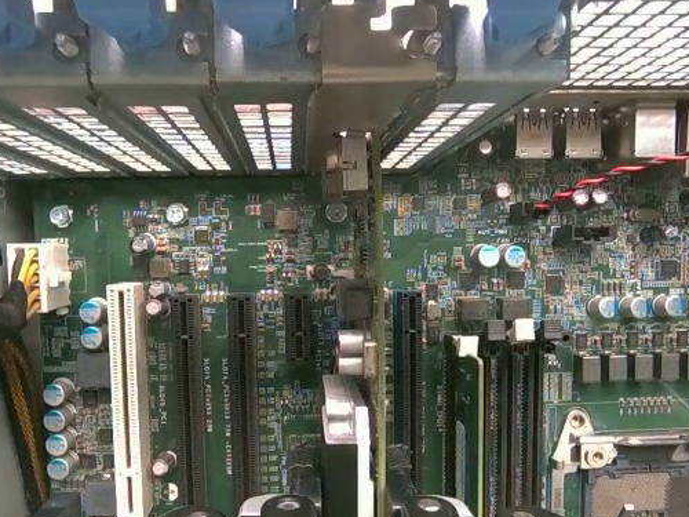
What depth would a depth sensor at the camera report for point (430, 491)?
Approximately 8 inches
What's the range from the camera to point (591, 215)?
Approximately 8 inches
Who is nearer to the camera, point (352, 119) or point (480, 345)?
Point (352, 119)
If you stretched a string from point (618, 292) straight to point (352, 119), how long would it be?
Approximately 6 inches
Compute the depth of point (618, 292) in camera coordinates.
Approximately 8 inches
Based on this photo, what's the distance between point (65, 437) and point (259, 185)?
Approximately 5 inches
Need depth of point (65, 437) from the camera.
Approximately 7 inches
